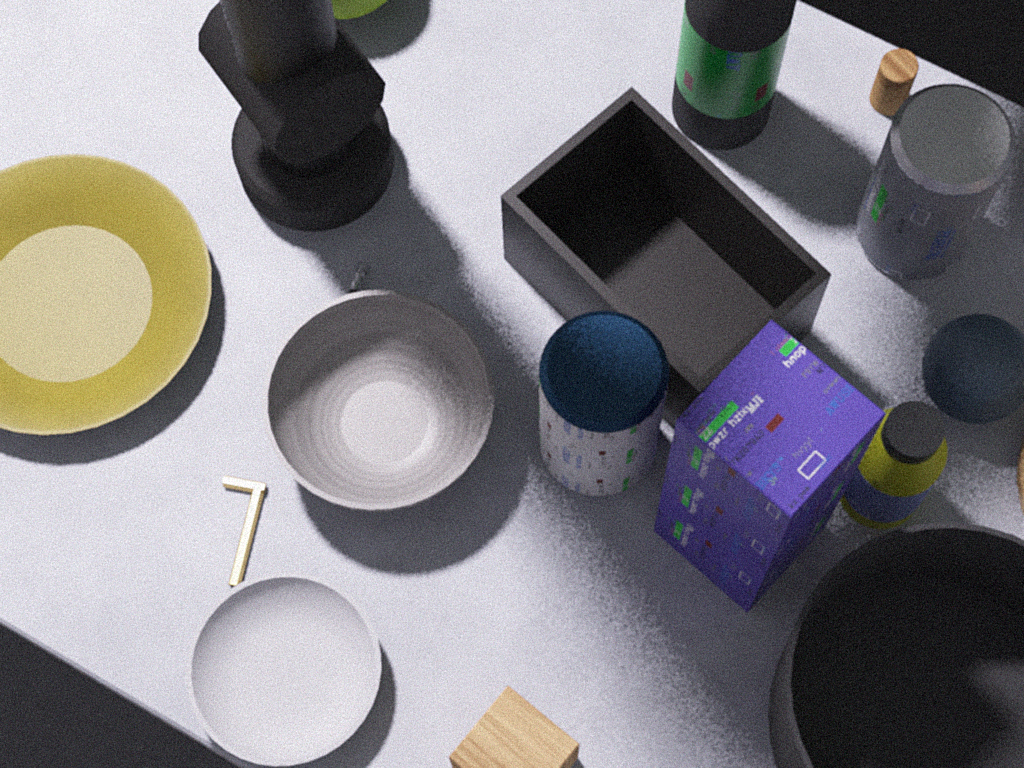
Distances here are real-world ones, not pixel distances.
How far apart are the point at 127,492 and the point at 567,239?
0.962 ft

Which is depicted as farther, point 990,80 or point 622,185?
point 990,80

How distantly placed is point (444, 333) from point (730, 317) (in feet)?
0.549

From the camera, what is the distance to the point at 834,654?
99.1cm

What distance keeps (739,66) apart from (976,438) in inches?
9.81

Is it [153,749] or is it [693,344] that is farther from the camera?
[153,749]

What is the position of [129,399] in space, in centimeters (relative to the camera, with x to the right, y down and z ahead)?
(-21.6, 0.9, 103.1)

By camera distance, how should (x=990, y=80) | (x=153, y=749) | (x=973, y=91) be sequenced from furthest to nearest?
1. (x=153, y=749)
2. (x=990, y=80)
3. (x=973, y=91)

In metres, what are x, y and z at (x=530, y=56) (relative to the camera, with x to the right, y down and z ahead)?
(0.011, -0.201, 1.124)

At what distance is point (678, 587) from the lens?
1.009 meters

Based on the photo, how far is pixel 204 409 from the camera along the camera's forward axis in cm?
105.0

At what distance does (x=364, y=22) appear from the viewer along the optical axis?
113.4 cm

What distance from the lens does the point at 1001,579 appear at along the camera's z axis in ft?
3.181

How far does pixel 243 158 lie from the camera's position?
3.493 ft

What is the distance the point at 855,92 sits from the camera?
1.112 m

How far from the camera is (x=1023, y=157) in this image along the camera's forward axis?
1095mm

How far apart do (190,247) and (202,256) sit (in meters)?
0.011

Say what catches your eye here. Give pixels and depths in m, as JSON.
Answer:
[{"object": "can", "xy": [934, 180], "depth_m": 0.956}, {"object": "bottle", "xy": [897, 467], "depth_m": 0.937}]
